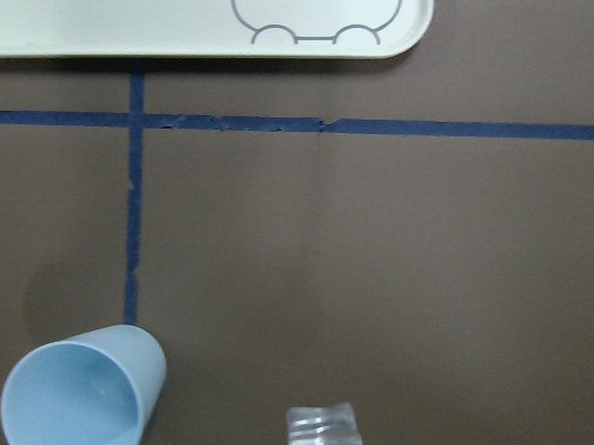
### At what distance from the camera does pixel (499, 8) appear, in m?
0.338 m.

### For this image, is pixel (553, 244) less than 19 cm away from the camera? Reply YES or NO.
NO.

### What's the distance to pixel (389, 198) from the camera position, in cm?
34.5 cm.

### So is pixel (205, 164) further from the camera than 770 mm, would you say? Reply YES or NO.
NO.

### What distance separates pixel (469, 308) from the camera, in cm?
34.6 cm.

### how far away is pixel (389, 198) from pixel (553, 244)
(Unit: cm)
10.9 cm.

